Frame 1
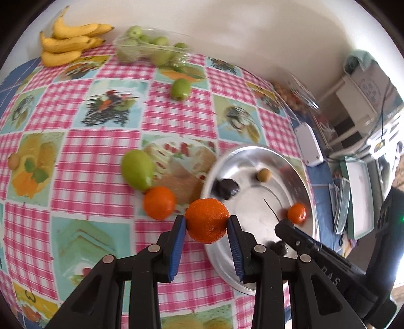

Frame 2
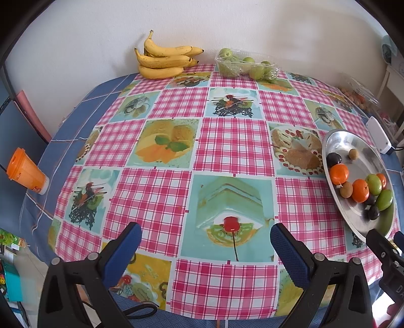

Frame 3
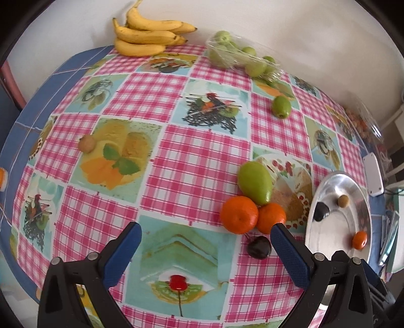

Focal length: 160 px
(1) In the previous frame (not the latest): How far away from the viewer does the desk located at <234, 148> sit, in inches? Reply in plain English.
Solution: The depth of the desk located at <234, 148> is 9.6 in.
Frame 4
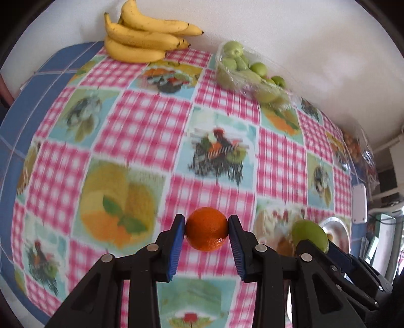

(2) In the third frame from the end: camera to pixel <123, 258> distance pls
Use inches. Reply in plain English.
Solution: From where the picture was taken, pixel <123, 258> is about 2.9 in away.
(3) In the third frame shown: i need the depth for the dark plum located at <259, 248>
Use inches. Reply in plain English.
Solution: From the lens, the dark plum located at <259, 248> is about 5.9 in away.
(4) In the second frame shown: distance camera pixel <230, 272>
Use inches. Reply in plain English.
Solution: Pixel <230, 272> has a depth from the camera of 6.1 in.
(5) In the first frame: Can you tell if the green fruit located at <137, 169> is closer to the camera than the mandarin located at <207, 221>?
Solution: no
